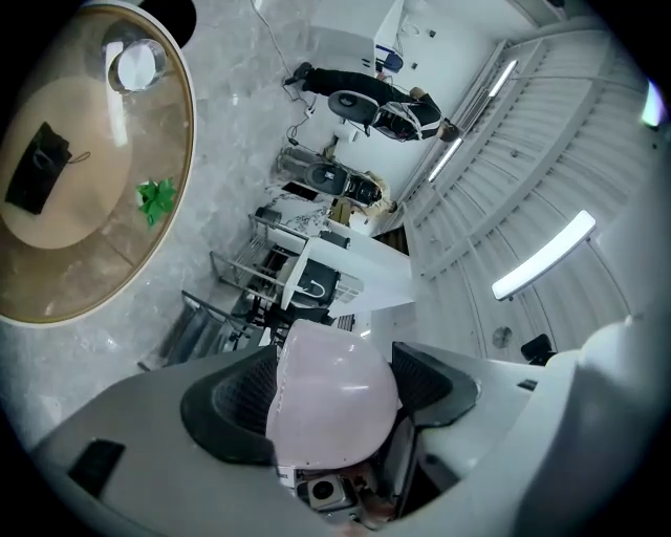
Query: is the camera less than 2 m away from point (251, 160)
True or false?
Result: True
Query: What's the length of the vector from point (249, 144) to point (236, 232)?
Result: 0.88 m
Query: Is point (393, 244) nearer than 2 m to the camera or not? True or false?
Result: False
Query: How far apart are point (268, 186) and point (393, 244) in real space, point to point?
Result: 3.34 m
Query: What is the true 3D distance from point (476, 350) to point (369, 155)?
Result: 5.15 m
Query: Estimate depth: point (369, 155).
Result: 4.10 m
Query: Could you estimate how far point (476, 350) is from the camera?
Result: 1.39 m
